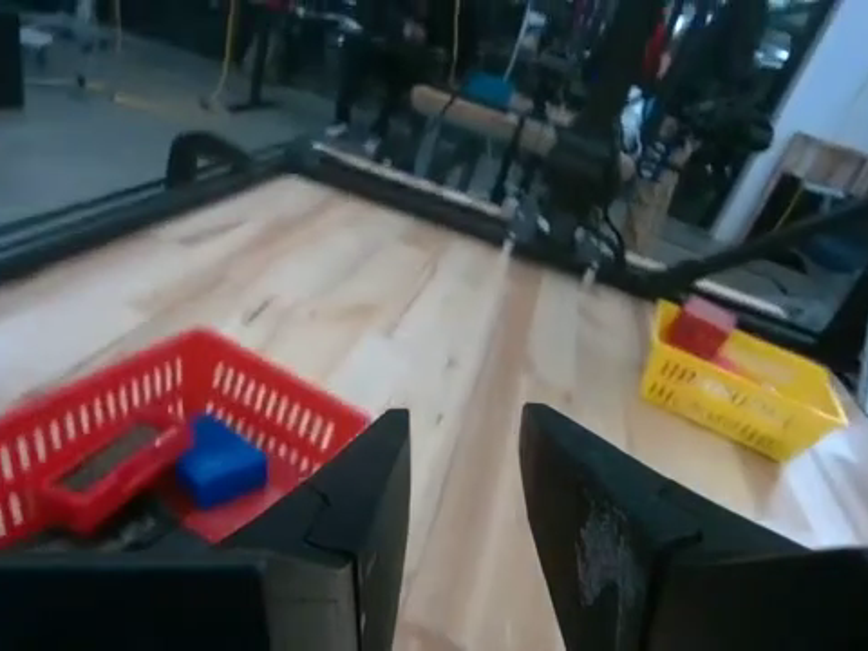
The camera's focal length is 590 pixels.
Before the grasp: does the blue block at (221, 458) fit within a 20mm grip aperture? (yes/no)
no
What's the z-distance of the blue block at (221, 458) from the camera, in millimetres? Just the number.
273
